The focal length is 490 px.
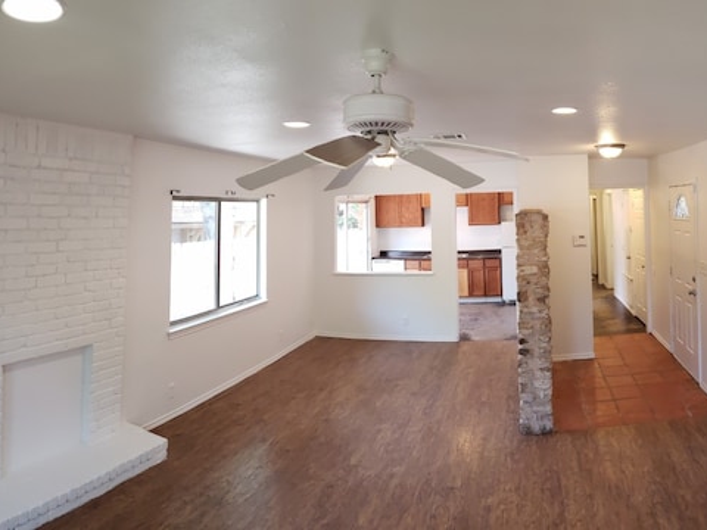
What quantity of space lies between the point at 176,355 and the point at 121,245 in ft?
3.50

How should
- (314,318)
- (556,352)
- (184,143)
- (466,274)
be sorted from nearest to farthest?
(184,143) < (556,352) < (314,318) < (466,274)

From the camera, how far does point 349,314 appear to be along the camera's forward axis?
656cm

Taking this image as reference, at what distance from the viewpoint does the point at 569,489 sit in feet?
9.29

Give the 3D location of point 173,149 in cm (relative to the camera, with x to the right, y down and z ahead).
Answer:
(-146, -93, 392)

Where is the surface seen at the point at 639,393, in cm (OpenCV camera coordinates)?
(251, 113, 430)

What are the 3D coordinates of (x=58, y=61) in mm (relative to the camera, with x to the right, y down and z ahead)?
(-1104, -762, 1814)

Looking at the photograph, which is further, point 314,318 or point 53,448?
point 314,318

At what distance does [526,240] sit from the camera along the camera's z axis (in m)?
3.83

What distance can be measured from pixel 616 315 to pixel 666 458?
456cm

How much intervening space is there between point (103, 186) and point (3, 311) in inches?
39.8

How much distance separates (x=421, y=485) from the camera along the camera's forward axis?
9.59 feet

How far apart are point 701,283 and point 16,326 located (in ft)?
17.0

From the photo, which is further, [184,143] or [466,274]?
[466,274]

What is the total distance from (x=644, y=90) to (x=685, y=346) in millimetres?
3551

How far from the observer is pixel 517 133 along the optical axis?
352 cm

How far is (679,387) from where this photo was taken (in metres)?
4.40

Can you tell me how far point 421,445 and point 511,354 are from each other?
103 inches

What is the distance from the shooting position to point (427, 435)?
3619 millimetres

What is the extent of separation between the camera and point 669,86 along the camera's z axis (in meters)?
2.24

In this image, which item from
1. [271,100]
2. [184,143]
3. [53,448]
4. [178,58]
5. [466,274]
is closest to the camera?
[178,58]

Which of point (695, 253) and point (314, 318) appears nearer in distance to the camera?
point (695, 253)

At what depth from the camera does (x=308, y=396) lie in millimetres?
4451
